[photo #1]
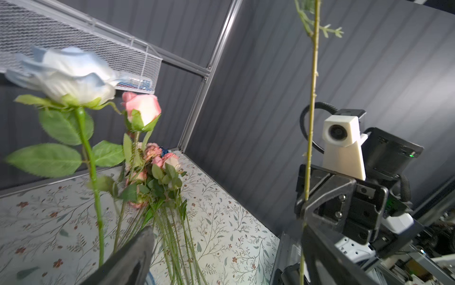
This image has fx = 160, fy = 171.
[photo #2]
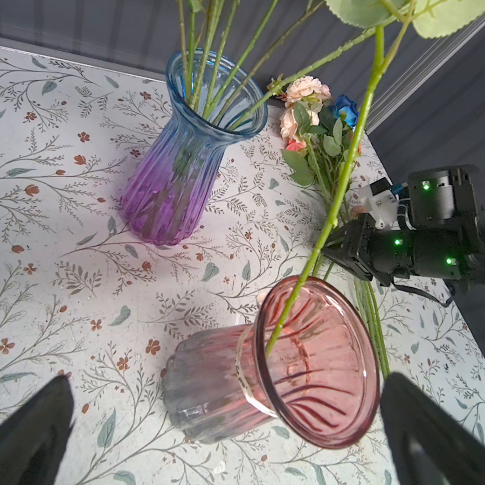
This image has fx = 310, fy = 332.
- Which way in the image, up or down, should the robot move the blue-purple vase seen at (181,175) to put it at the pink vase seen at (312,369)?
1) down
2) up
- 1)
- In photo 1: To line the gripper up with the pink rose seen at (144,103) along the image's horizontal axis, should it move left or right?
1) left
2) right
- 1)
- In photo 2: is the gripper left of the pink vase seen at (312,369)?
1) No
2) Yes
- 2)
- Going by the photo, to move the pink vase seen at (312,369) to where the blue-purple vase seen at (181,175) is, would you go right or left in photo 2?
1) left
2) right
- 1)
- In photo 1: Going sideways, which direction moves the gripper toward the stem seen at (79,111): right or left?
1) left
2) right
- 1)
